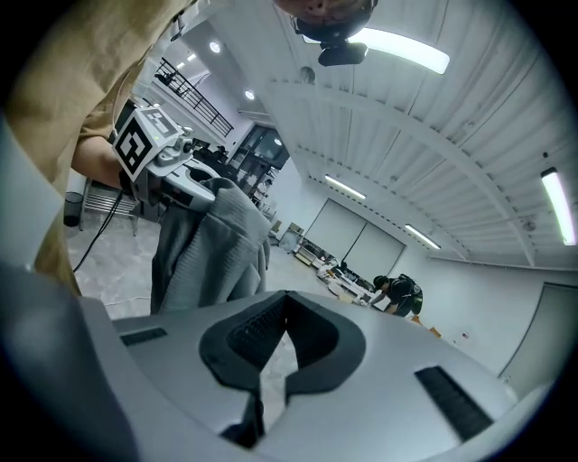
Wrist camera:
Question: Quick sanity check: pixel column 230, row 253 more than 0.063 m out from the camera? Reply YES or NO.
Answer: YES.

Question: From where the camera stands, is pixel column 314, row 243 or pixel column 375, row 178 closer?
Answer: Pixel column 375, row 178.

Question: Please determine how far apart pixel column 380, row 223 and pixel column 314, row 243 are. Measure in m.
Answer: 2.56 m.

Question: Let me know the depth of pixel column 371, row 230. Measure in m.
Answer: 4.61 m.

